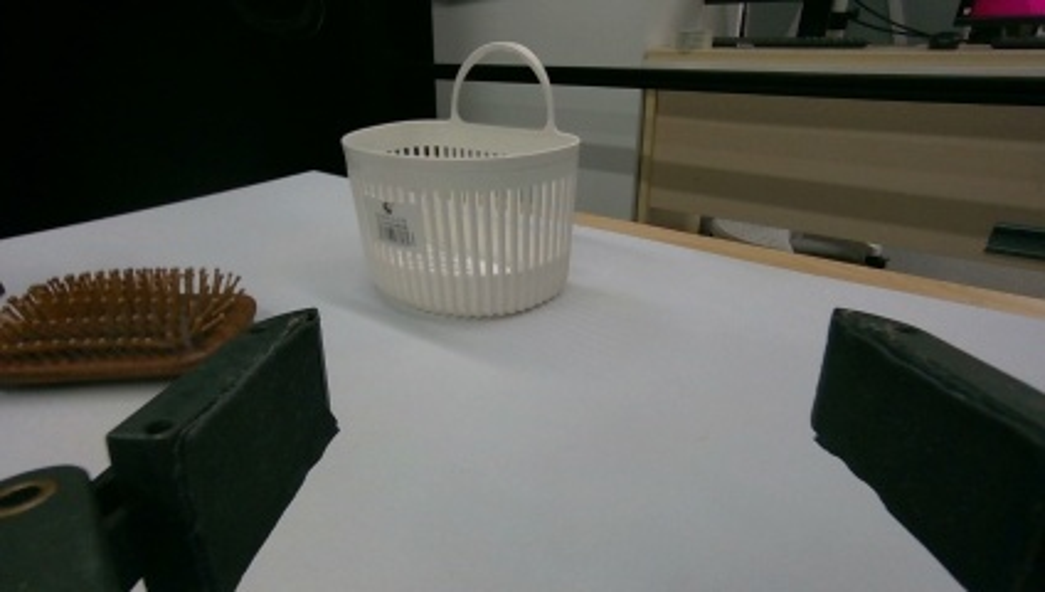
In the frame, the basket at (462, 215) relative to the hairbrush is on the right.
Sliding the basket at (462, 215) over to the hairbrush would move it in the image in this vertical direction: down.
